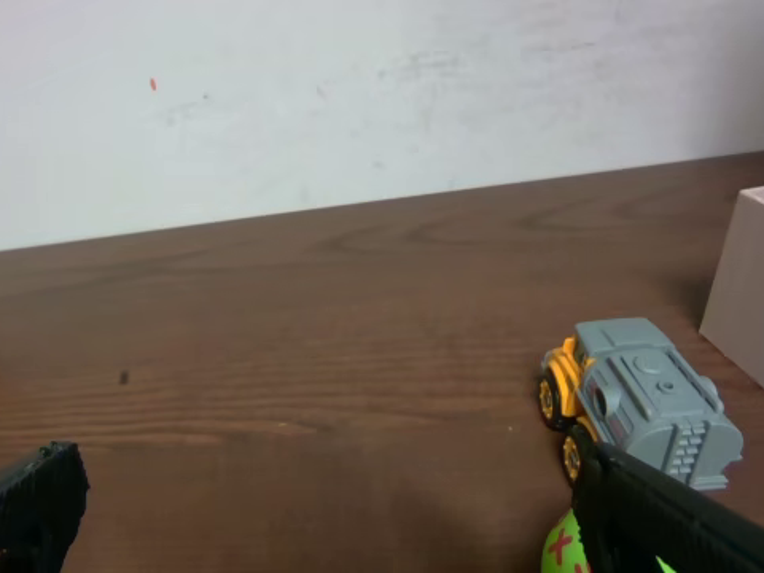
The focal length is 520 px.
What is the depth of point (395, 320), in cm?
40.6
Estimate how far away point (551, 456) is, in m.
0.281
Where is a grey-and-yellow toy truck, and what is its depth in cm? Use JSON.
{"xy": [623, 389], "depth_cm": 23.0}
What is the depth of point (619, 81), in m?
0.525
